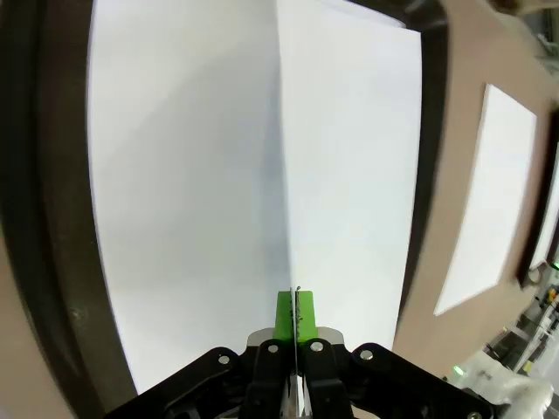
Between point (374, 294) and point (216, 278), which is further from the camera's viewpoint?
point (374, 294)

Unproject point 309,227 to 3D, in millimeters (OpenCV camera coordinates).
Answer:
(21, 9, 215)

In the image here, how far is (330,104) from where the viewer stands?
0.633 feet

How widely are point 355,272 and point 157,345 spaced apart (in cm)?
16.0

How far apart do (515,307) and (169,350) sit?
81.8cm

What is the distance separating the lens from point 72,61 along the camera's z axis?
0.119 meters

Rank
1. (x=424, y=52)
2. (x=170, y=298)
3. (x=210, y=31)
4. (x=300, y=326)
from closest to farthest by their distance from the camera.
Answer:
(x=300, y=326) → (x=210, y=31) → (x=170, y=298) → (x=424, y=52)

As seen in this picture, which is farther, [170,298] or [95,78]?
[170,298]

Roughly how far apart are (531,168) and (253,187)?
49.5 centimetres

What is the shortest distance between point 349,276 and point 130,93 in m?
0.203

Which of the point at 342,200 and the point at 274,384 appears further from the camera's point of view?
the point at 342,200

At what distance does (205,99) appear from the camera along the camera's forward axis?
15.8cm

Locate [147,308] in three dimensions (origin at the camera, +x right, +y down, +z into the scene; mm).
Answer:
(-82, 59, 179)

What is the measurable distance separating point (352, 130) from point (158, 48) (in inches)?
5.25

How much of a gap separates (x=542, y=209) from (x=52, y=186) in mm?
703

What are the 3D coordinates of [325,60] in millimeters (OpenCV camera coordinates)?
(29, -96, 182)

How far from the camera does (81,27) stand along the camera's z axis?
11.5cm

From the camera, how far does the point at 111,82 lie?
0.133 metres

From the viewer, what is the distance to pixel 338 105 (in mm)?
195

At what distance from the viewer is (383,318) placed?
0.937ft

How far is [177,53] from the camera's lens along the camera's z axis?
143mm

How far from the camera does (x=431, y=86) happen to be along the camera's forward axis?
0.705ft

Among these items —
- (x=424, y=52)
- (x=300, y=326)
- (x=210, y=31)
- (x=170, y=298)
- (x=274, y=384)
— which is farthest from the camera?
(x=424, y=52)
